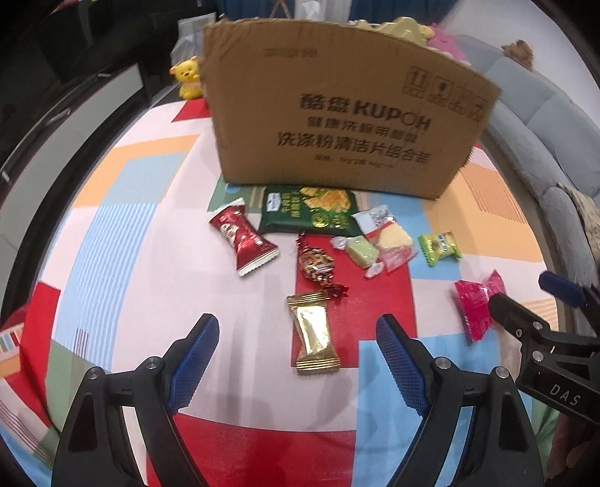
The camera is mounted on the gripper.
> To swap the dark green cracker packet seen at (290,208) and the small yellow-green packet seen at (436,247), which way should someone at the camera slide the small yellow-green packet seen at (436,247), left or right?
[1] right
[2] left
2
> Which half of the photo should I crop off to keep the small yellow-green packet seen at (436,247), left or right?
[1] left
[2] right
1
